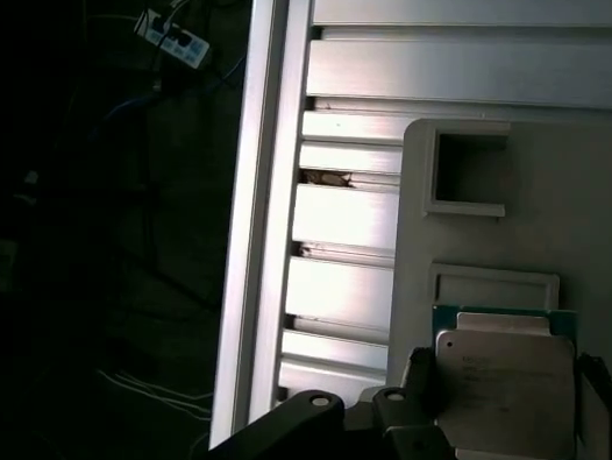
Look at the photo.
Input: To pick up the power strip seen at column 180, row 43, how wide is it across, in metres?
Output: 0.064 m
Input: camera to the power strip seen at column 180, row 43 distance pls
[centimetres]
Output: 104.9 cm
